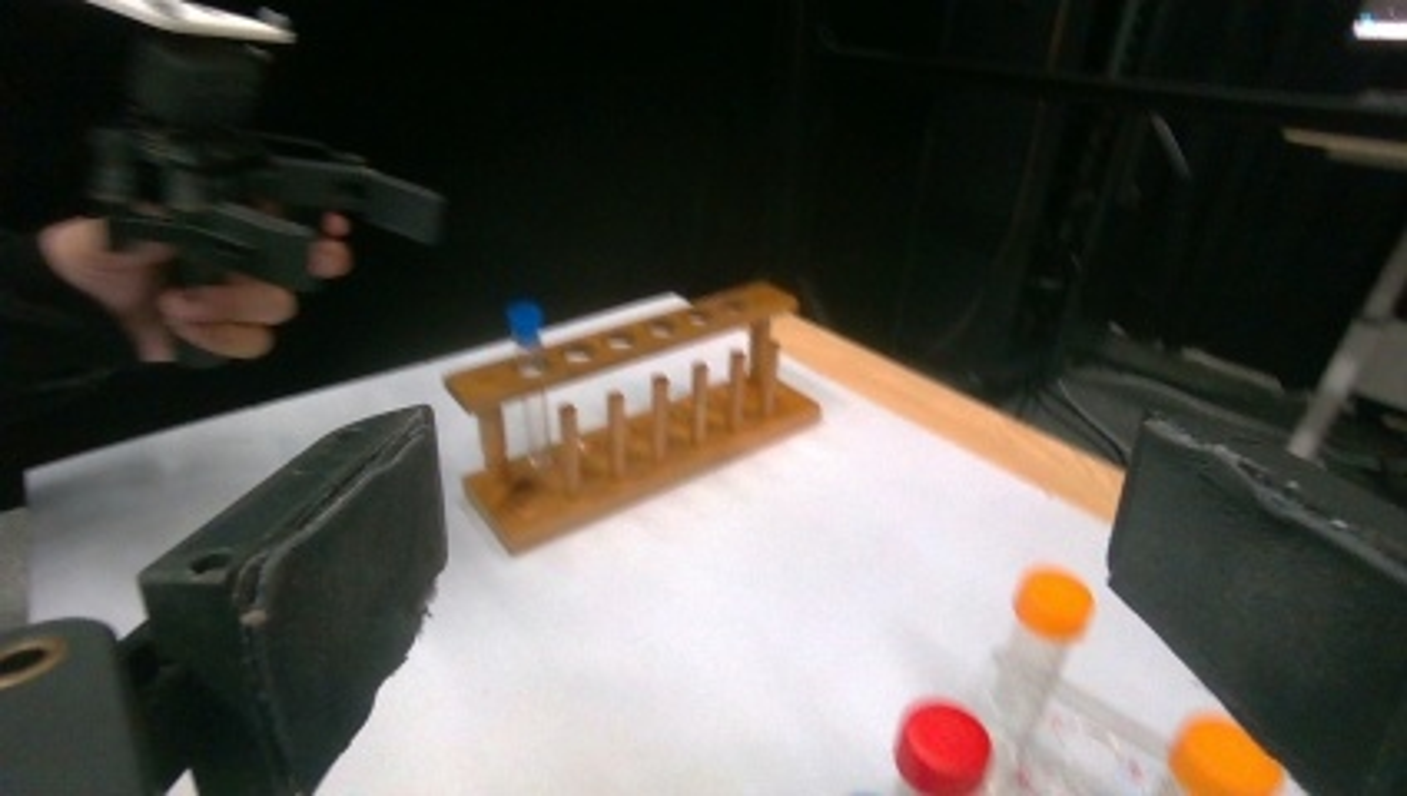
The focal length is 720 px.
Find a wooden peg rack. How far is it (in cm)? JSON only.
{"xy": [618, 462], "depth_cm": 42.7}
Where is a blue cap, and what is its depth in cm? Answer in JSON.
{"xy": [525, 313], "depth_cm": 37.8}
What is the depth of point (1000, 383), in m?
1.655
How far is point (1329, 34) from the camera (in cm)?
154.2
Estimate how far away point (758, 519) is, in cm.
42.8
